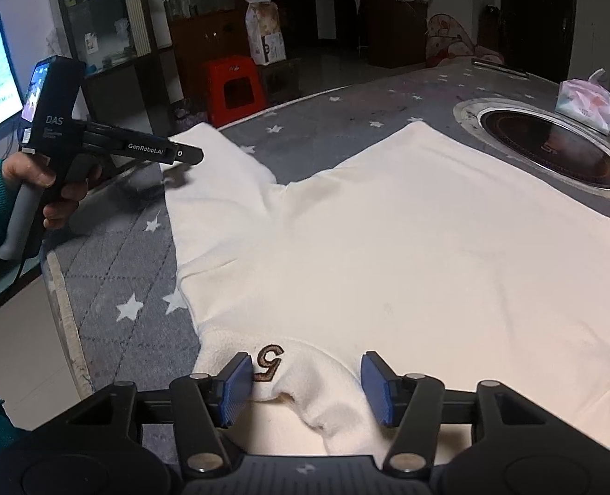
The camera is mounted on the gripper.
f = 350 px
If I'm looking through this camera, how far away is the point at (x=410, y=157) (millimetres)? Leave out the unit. 317
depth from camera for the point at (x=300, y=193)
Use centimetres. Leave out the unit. 26.1
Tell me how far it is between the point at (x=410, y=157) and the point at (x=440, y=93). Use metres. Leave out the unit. 0.297
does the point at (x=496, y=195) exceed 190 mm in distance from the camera Yep
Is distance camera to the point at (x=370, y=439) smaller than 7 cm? Nope
